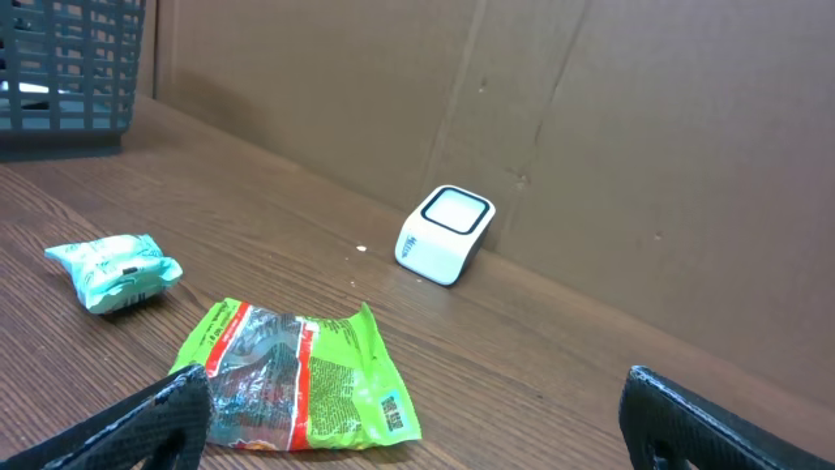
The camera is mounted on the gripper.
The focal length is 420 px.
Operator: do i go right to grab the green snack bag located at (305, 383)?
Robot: Nope
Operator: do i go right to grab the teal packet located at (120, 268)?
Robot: Nope
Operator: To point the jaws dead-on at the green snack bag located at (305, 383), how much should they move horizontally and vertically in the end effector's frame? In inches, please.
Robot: Left 3.0 inches, down 5.6 inches
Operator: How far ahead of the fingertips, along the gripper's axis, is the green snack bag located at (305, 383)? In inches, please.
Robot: Roughly 5.9 inches
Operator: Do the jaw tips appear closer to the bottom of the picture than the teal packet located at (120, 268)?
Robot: Yep
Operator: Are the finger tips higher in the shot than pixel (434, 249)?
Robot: Nope
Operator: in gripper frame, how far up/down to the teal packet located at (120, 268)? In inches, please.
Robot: Down 3.5 inches
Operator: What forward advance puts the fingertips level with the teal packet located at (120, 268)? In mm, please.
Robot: Roughly 211 millimetres
